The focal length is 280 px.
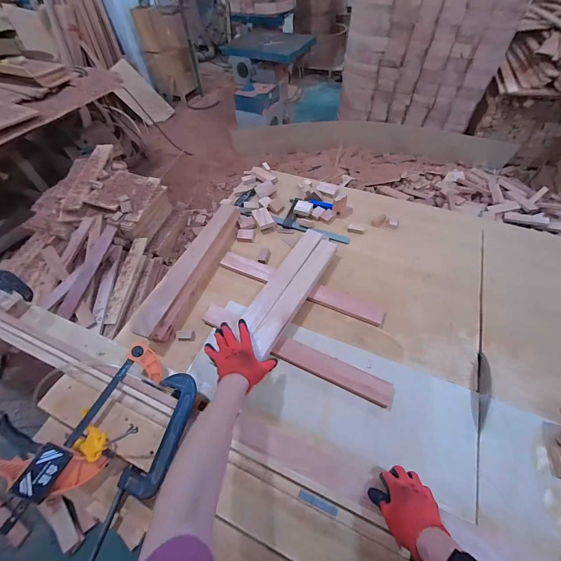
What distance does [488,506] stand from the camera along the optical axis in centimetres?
56.4

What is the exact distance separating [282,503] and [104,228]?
1530 mm

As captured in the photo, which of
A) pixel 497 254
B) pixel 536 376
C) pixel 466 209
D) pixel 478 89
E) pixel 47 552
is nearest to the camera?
pixel 536 376

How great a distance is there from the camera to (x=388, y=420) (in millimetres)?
656

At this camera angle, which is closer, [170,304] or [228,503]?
[228,503]

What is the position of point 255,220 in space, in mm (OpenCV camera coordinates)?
(-95, -225, 1028)

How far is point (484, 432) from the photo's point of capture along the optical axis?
0.64 metres

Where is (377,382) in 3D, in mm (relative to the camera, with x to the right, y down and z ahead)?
(243, 256, 693)

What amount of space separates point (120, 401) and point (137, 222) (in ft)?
3.75

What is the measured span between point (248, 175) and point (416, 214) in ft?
2.33

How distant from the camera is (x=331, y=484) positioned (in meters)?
0.56

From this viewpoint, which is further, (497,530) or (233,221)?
(233,221)

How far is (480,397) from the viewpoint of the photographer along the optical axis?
2.233 ft

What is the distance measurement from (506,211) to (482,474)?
154.2 cm

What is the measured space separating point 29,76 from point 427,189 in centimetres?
266.0

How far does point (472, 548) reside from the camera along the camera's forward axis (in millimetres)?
492

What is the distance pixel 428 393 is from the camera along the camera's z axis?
2.227ft

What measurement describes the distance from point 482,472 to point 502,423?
125mm

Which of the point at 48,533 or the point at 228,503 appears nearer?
the point at 228,503

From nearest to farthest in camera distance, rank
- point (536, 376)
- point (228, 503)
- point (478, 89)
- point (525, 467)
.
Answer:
1. point (228, 503)
2. point (525, 467)
3. point (536, 376)
4. point (478, 89)

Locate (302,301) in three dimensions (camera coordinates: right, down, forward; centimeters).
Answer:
(6.6, 6.1, 82.0)

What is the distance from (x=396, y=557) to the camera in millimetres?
493

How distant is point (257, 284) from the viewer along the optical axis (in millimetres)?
881
